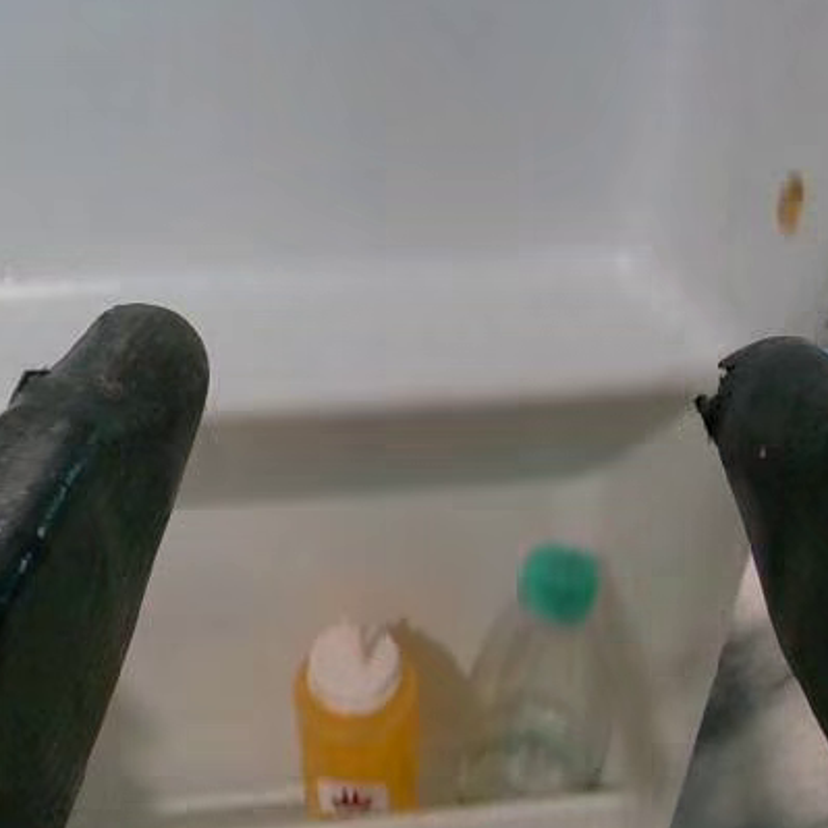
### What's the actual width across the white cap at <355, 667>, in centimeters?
About 3.9cm.

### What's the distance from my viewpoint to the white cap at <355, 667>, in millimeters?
About 342mm.

